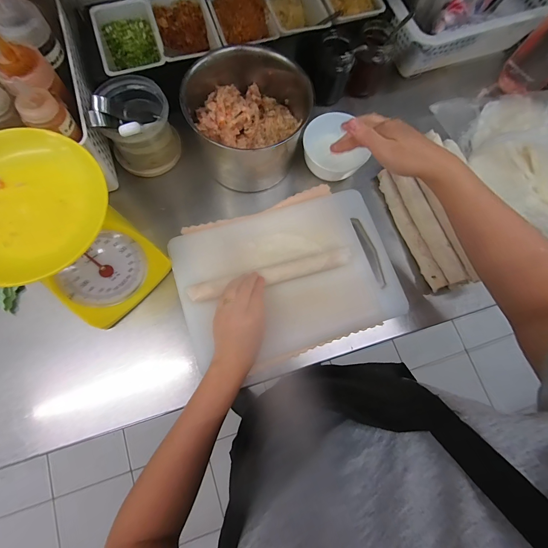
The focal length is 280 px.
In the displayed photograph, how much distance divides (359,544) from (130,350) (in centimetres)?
34.6

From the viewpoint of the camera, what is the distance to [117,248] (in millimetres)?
370

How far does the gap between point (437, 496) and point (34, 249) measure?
0.385 meters

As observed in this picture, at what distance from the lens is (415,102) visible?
1.793ft

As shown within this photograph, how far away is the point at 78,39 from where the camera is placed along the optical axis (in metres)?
0.442

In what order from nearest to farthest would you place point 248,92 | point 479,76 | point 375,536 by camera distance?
point 375,536 < point 248,92 < point 479,76

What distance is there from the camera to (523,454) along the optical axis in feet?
0.594

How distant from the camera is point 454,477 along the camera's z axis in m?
0.172

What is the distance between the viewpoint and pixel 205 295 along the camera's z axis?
1.257 ft

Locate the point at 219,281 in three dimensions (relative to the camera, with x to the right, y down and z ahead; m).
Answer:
(-0.078, 0.011, 0.395)

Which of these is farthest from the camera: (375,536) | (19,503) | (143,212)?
(19,503)

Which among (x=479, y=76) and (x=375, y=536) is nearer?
(x=375, y=536)

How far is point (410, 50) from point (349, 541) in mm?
677

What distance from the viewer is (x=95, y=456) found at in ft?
3.879

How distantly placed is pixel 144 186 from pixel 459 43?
0.603 m

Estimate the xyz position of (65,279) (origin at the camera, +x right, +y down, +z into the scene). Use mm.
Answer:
(-264, 8, 344)

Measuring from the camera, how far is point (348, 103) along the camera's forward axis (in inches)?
22.04

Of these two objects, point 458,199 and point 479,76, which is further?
point 479,76

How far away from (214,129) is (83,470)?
1.469 m

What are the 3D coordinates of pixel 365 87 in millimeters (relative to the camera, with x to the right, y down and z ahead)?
(169, -349, 555)

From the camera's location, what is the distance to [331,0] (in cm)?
47.8

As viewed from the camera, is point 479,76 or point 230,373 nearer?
point 230,373

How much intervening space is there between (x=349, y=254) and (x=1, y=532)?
1710mm
